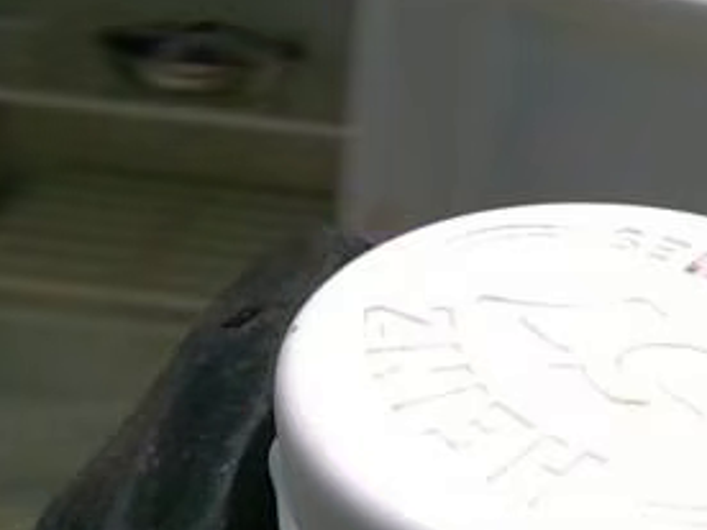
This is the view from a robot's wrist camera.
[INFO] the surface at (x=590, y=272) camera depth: 7 cm
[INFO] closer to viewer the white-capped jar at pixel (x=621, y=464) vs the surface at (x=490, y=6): the white-capped jar at pixel (x=621, y=464)
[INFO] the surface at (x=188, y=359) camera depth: 7 cm
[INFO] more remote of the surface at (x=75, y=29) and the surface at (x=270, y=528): the surface at (x=75, y=29)
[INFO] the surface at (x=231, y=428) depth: 7 cm
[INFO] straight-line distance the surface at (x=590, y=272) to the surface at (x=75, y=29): 80 cm
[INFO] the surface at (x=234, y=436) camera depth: 7 cm
